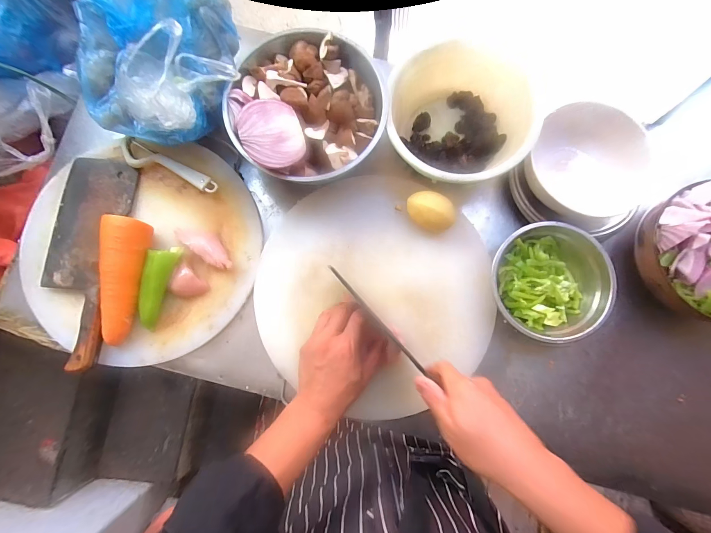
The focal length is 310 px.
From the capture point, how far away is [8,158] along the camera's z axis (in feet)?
2.177

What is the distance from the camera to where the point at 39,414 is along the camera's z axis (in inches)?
35.11

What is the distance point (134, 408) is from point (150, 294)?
86.8cm

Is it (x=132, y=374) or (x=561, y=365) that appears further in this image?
(x=132, y=374)

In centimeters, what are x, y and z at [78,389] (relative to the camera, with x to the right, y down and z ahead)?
(-81.1, 36.1, 91.6)

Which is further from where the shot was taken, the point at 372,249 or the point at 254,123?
the point at 372,249

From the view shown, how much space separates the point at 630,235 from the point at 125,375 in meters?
1.430

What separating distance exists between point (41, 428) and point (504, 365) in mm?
1229

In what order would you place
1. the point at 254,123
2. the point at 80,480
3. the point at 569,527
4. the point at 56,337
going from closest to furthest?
the point at 569,527, the point at 254,123, the point at 56,337, the point at 80,480

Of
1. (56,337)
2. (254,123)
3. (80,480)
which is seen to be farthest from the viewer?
(80,480)

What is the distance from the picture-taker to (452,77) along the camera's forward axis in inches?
20.70

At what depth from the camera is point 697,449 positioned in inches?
18.80

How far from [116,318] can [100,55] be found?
0.367m

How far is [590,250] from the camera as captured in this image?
1.488 feet

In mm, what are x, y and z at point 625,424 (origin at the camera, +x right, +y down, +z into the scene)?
(413, 241, 479)

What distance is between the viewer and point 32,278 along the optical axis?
1.581ft

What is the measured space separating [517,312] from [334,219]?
31.7 centimetres

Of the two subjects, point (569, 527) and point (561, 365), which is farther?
point (561, 365)

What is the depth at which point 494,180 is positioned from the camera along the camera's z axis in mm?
518

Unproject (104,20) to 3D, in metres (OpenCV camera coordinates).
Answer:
(-0.354, -0.347, 0.442)

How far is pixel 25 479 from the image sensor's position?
2.914ft

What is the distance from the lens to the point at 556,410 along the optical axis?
47.1 cm

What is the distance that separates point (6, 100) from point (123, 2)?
47.8 centimetres
